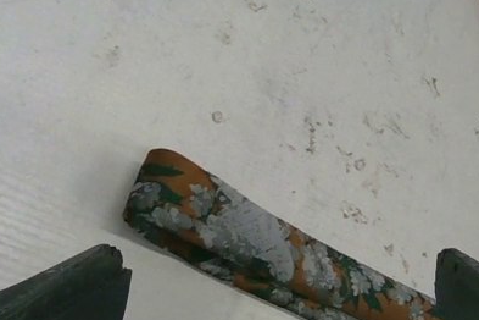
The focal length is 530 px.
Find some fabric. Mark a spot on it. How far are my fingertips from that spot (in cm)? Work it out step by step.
Where the fingertips would meet: pixel (277, 257), depth ≈ 14.9 cm
Fabric: pixel (193, 215), depth ≈ 23.4 cm
Forward = object depth − fingertip depth = 23.4 − 14.9 = 8.5 cm
Right of the fingertips ≈ -4.0 cm
Down from the fingertips ≈ -0.9 cm
Distance = √(forward² + right² + down²) = √(8.5² + (-4.0)² + (-0.9)²) = 9.4 cm
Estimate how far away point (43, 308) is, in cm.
10.1
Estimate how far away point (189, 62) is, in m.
0.269
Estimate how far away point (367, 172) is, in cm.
33.2
